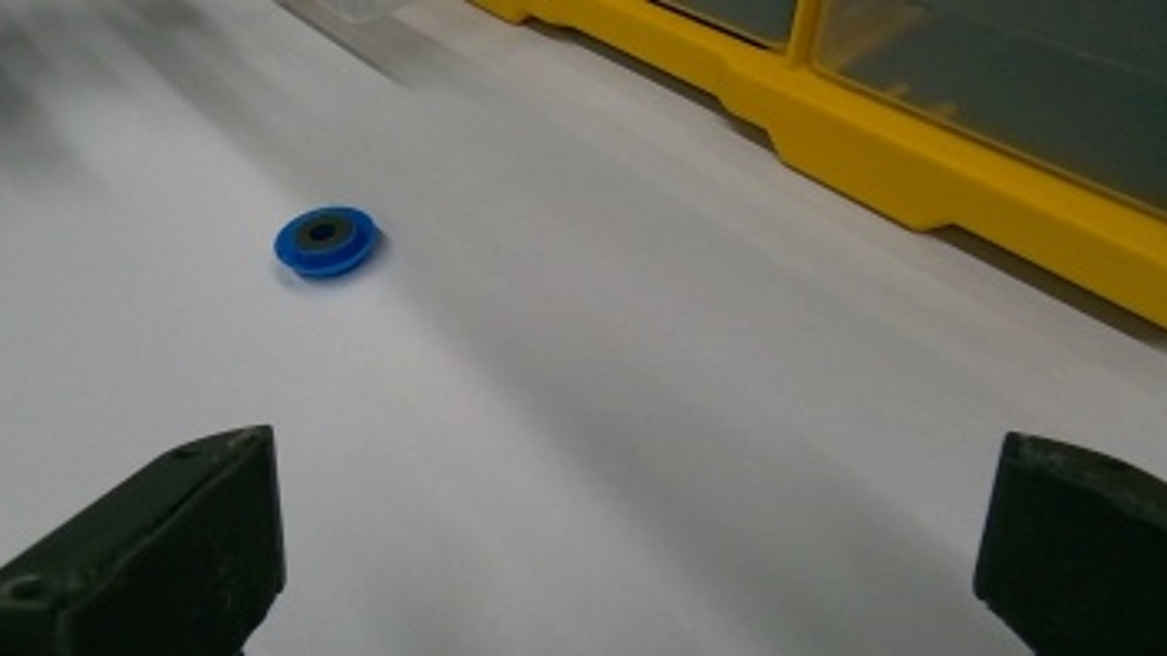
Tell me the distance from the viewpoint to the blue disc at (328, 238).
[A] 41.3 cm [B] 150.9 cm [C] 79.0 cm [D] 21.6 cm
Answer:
[D]
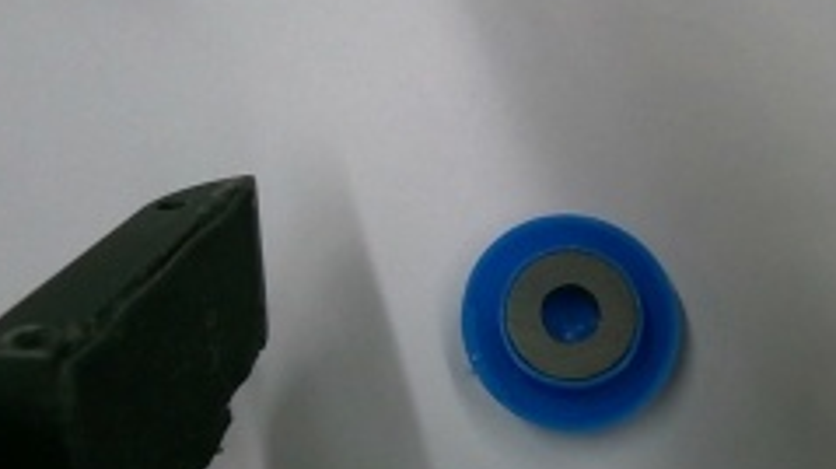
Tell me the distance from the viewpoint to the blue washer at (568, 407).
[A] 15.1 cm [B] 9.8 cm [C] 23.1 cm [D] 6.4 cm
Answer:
[B]
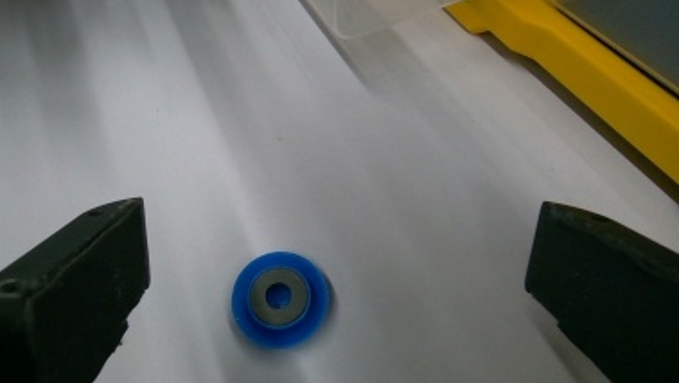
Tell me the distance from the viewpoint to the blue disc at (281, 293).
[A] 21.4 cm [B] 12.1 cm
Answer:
[B]
